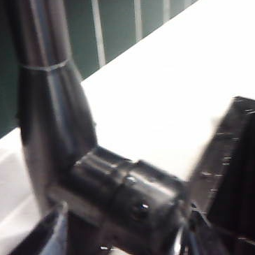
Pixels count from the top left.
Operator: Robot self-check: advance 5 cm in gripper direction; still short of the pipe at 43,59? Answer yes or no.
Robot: yes
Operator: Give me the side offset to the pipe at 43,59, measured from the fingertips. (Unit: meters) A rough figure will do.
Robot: left 0.04 m
